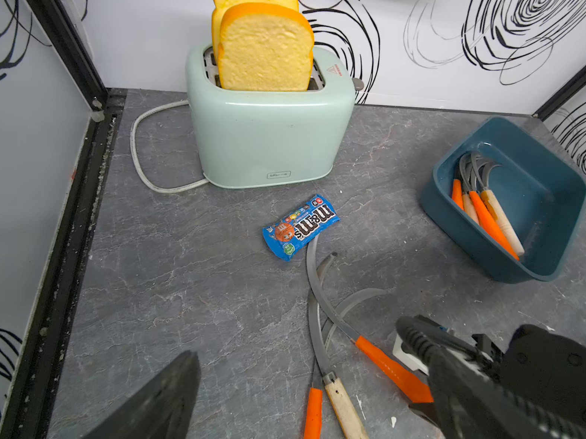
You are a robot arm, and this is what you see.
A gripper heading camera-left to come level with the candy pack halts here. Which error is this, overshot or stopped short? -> Stopped short
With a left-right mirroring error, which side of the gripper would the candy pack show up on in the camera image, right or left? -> Right
